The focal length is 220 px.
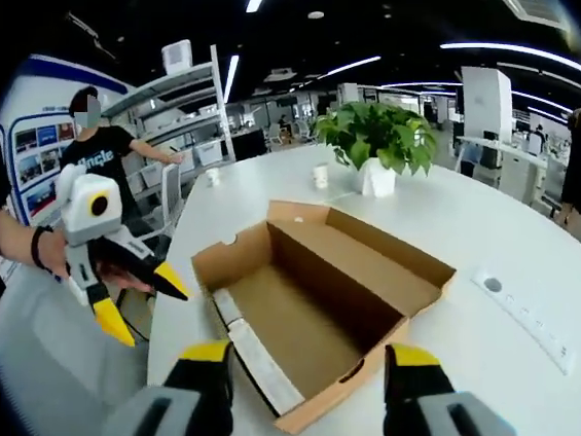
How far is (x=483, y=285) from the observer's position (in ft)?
0.83

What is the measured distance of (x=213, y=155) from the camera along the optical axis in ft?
7.03

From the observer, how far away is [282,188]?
826 millimetres

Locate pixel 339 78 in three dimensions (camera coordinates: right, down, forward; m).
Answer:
(1.275, -4.010, 5.119)

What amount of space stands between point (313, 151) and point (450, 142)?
4.67 metres

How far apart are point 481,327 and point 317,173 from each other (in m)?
0.65

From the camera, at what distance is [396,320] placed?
0.18 m

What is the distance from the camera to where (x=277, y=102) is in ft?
18.20

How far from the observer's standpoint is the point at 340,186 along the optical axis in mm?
755

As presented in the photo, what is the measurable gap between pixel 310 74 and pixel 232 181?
5412 millimetres

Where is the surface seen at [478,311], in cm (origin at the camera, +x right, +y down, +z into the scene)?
(29.1, 13.6, 21.7)

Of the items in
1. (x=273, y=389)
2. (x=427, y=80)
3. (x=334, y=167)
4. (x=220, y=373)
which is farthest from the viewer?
(x=427, y=80)

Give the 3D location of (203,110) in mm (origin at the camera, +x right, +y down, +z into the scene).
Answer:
(-1235, -1527, 2598)

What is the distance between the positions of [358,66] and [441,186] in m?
5.65

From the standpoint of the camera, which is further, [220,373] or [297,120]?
[297,120]

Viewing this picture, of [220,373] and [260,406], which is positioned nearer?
[220,373]

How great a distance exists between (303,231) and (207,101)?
3770 millimetres

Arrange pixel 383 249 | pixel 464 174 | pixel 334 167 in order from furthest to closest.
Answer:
pixel 464 174, pixel 334 167, pixel 383 249

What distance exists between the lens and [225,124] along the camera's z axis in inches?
77.75

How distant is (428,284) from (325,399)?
244mm

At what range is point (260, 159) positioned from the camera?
1.51 m

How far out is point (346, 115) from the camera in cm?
49.7

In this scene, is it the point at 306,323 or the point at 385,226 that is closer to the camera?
the point at 306,323
